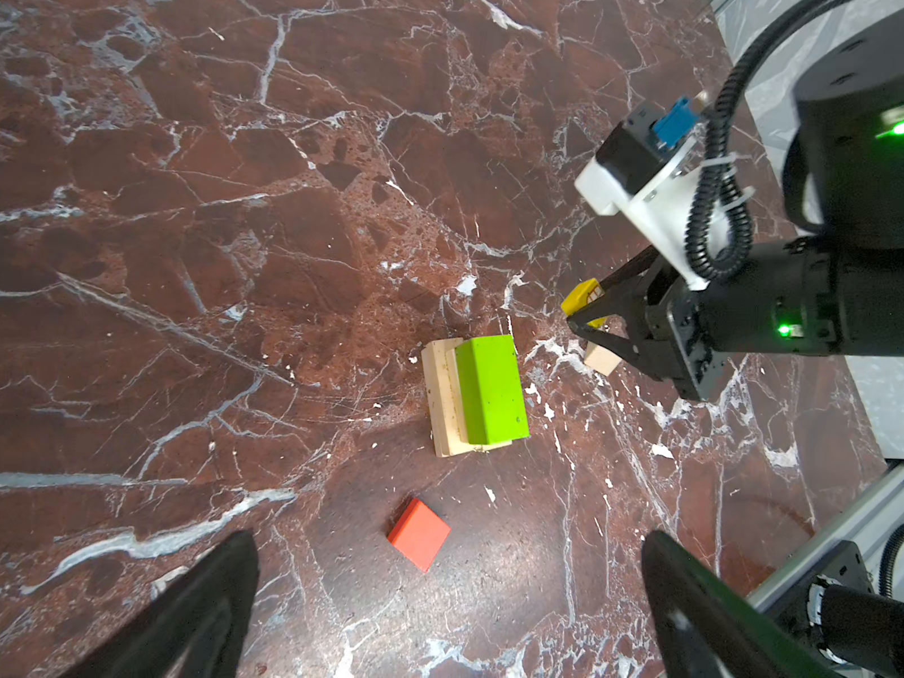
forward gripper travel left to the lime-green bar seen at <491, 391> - 130 millimeters
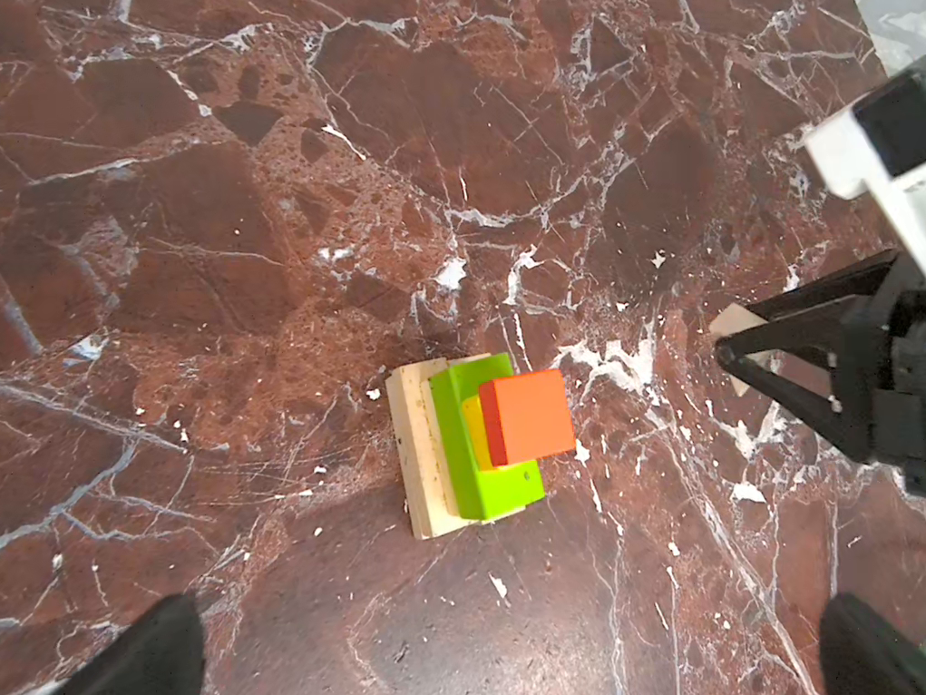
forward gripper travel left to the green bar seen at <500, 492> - 129 millimeters
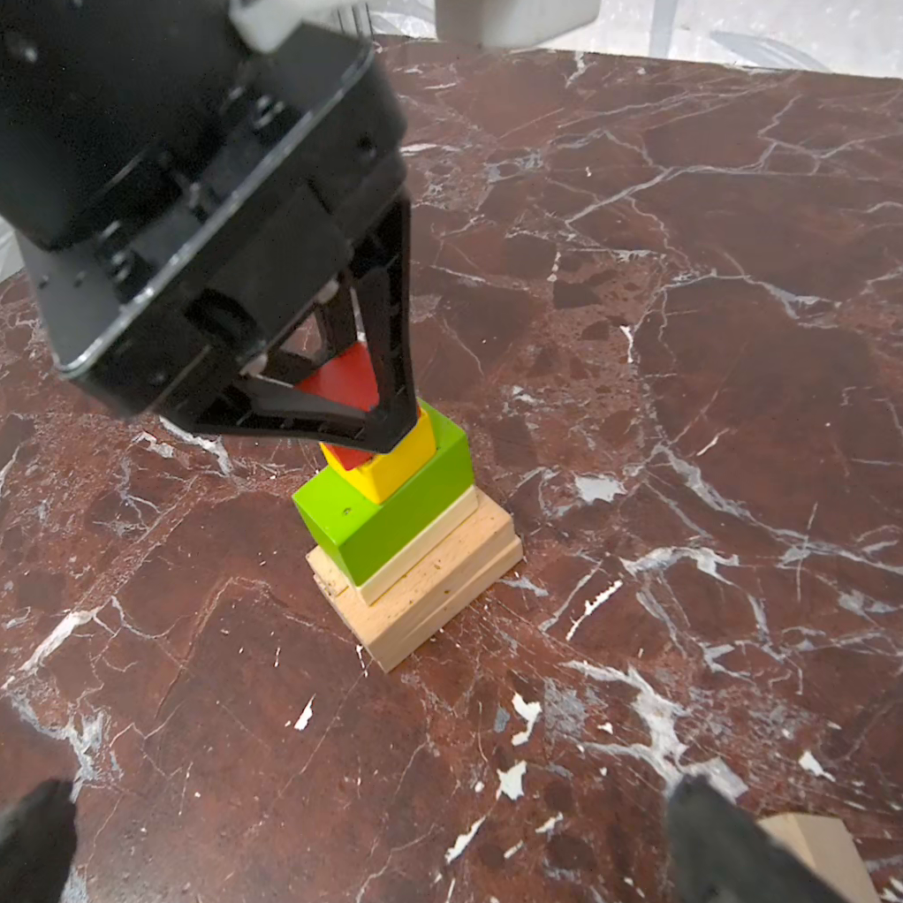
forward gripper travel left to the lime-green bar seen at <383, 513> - 116 millimeters
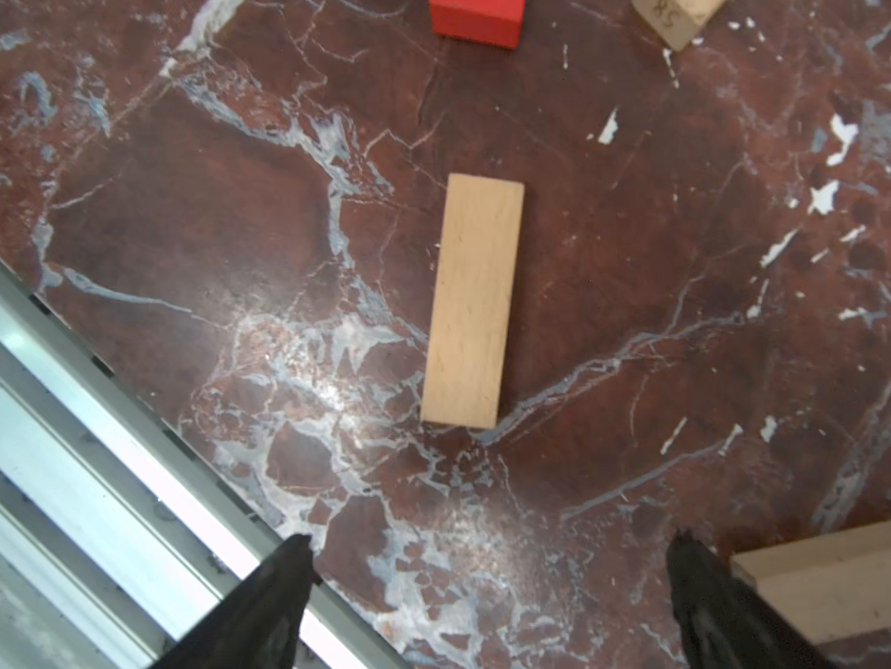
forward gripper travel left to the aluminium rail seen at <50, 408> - 53 millimeters
